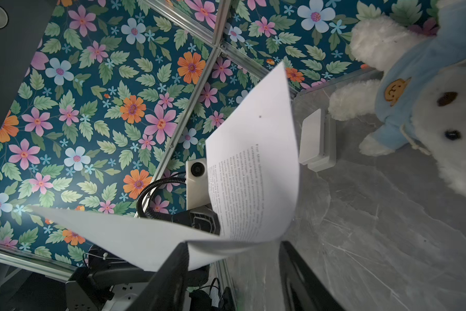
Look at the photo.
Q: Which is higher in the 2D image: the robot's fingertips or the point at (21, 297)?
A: The robot's fingertips.
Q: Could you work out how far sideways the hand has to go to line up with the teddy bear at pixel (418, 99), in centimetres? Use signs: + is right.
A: +22.7
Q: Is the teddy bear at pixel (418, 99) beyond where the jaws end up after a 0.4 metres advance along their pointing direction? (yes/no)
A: No.
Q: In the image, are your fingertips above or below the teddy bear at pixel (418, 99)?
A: Below.
